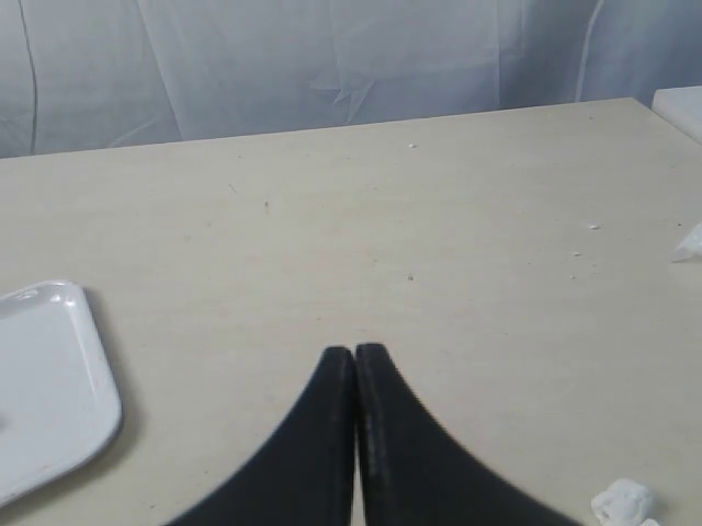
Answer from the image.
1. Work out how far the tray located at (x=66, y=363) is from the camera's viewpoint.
36.6 centimetres
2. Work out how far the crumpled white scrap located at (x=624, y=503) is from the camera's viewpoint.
24.9 centimetres
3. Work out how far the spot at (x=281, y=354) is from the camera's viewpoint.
35.8 centimetres
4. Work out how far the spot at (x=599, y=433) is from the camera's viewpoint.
29.1 centimetres
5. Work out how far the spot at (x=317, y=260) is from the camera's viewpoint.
44.5 centimetres
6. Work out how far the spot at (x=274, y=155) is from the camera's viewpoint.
62.8 centimetres
